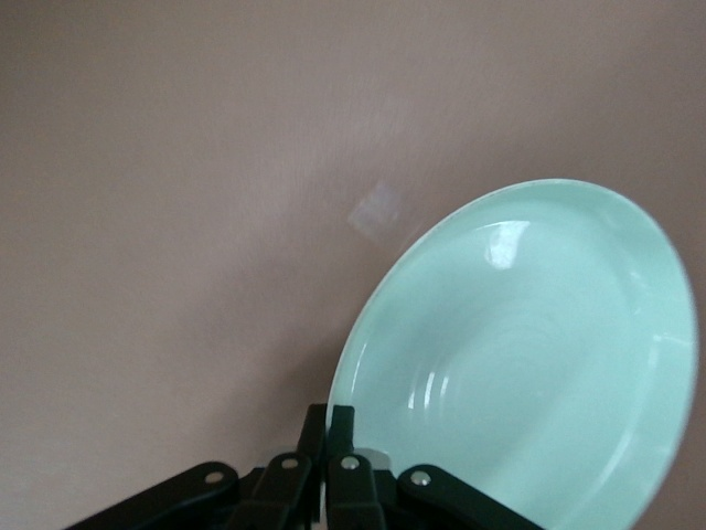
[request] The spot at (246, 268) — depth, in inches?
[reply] 8.1 in
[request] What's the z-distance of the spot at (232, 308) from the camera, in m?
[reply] 0.208 m
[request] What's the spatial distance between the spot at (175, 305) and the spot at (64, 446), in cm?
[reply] 9.5 cm
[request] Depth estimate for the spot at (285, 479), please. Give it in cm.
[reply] 11.0 cm
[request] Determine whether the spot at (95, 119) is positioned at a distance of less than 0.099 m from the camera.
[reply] no
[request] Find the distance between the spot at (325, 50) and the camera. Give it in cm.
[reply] 19.5 cm
